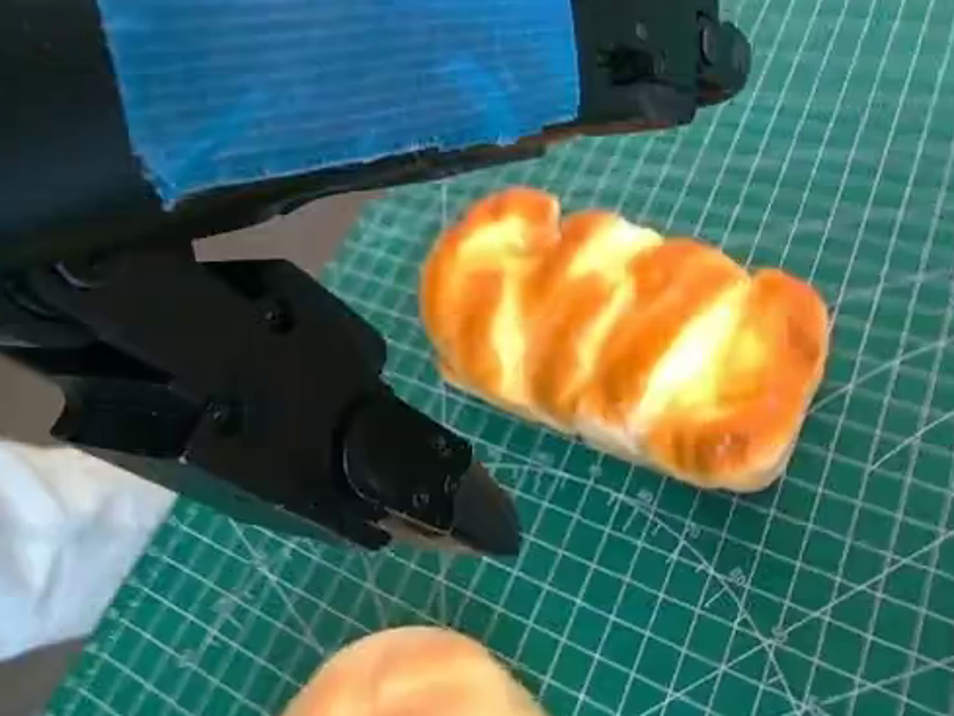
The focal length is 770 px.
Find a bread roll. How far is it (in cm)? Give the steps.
Pixel: (617, 334)
Edge pixels: (426, 264), (807, 403)
Apparent span = sqrt((807 - 426)^2 + (403 - 264)^2) = 406 px
True span ≈ 10.0 cm
Depth = focal length * true span / apparent span = 770 * 10.0 / 406 = 19.0 cm
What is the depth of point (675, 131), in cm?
27.1
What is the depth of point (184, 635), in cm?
21.9
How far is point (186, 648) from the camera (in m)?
0.217
